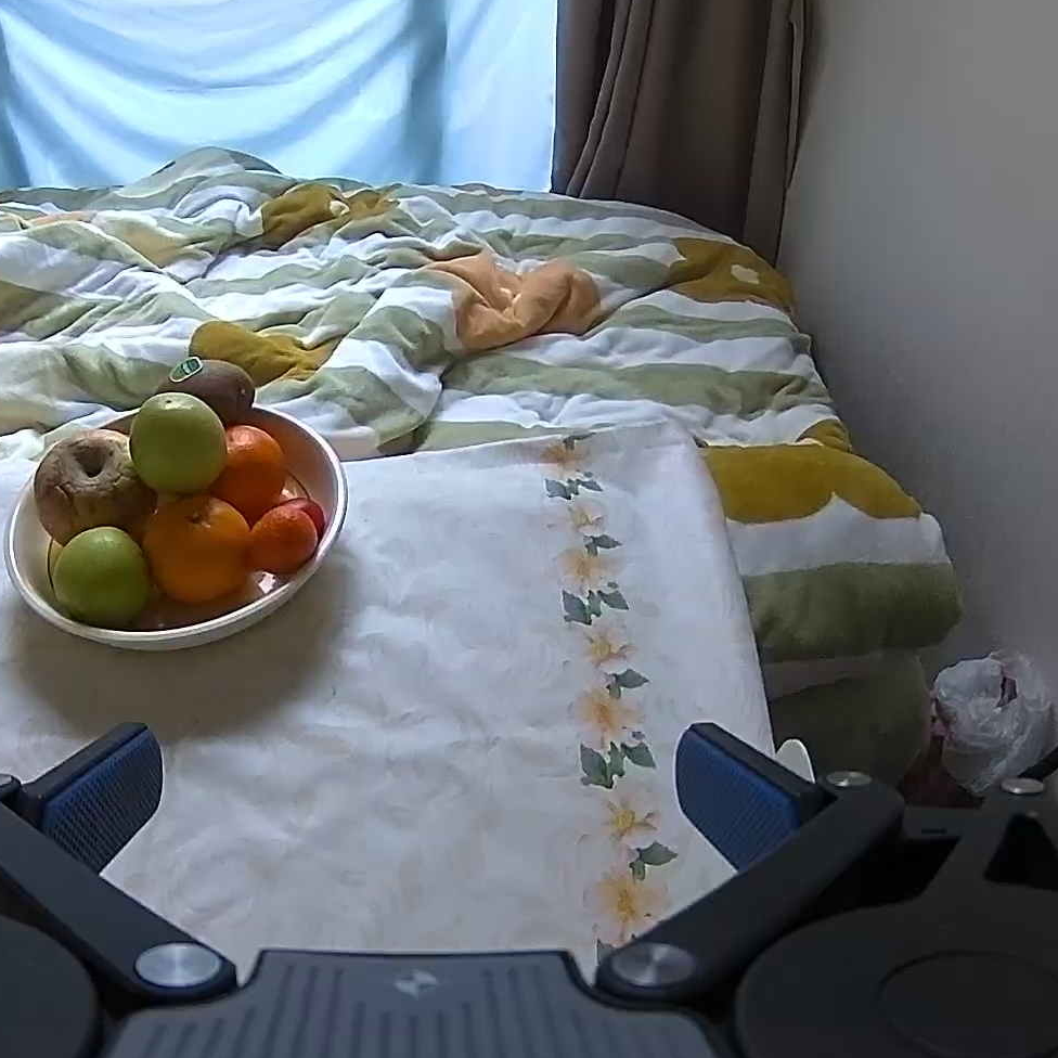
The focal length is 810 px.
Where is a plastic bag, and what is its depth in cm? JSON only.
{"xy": [988, 709], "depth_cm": 65.3}
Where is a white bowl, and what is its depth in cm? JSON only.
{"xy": [332, 498], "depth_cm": 44.4}
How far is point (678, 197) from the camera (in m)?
1.36
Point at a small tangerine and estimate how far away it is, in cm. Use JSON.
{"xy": [285, 538], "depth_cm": 39.8}
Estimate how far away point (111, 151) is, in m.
1.46
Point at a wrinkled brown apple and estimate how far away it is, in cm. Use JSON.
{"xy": [88, 487], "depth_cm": 40.0}
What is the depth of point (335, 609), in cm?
42.3
